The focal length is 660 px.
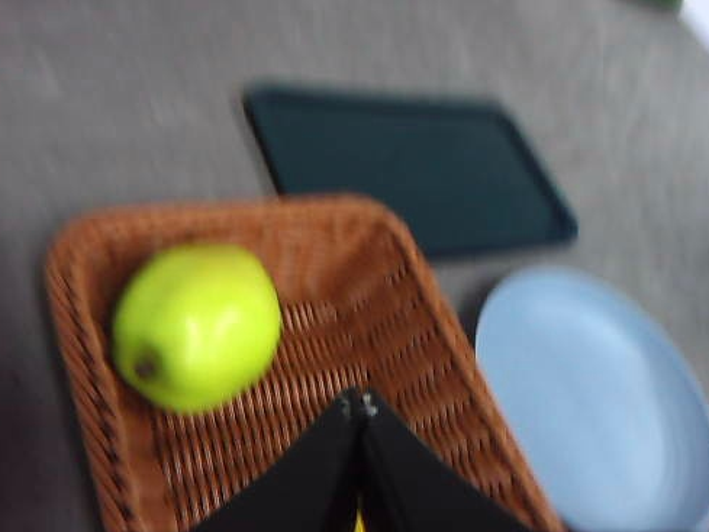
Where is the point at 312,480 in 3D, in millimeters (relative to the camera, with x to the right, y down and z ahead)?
(-6, 30, 92)

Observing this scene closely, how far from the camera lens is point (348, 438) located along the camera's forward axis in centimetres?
10.7

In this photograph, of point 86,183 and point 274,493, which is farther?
point 86,183

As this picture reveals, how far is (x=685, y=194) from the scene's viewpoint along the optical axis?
69.6 centimetres

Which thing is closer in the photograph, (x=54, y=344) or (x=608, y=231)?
(x=54, y=344)

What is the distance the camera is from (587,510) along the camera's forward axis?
0.42 meters

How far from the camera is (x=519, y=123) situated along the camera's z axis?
24.94 inches

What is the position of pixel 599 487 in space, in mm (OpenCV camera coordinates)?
(161, 146, 430)

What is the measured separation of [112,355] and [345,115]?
0.30 meters

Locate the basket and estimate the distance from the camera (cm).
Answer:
[421,322], 36.8 cm

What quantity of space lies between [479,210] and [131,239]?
29.5 centimetres

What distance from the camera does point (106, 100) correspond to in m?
0.43

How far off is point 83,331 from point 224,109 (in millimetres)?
245

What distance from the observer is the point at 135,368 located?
0.913ft

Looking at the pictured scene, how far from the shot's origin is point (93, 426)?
0.25 m

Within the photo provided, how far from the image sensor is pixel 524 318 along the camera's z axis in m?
0.48

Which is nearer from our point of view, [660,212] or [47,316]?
[47,316]

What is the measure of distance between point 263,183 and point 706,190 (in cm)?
52.7
